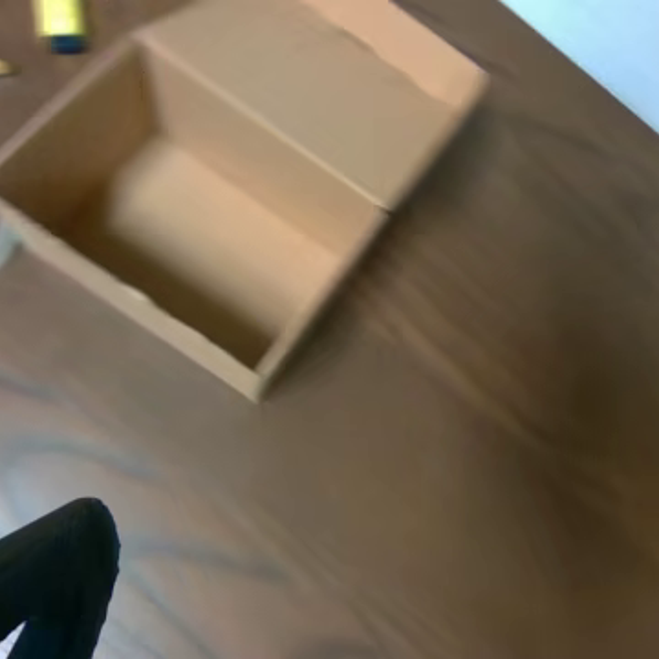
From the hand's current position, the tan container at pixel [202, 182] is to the left.
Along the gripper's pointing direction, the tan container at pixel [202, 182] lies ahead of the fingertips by 0.39 meters.
